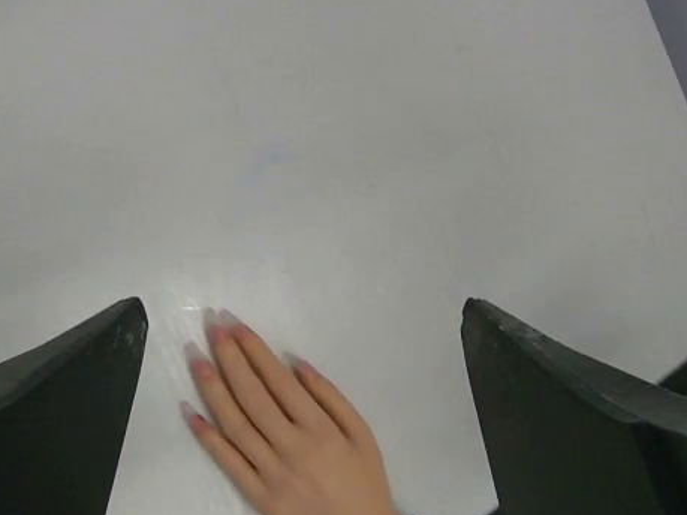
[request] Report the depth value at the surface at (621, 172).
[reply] 57.6 cm
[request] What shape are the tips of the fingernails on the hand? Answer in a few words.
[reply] Long and narrow
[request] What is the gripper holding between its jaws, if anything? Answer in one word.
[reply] Nothing
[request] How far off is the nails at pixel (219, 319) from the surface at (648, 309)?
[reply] 41.1 cm
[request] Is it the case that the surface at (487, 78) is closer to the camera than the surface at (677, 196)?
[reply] yep
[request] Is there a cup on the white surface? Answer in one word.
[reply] No
